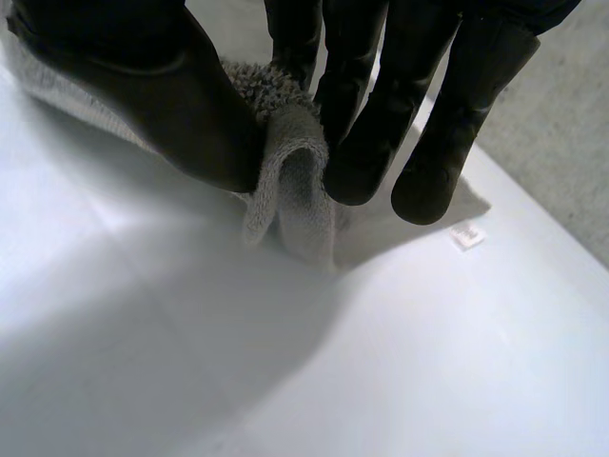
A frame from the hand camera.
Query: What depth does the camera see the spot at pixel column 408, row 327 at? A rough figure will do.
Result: 8 in.
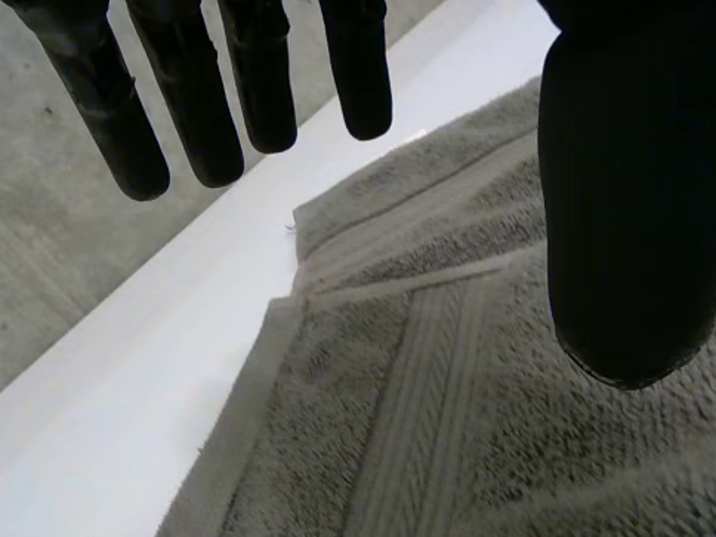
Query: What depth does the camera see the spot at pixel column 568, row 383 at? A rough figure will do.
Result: 5 in.
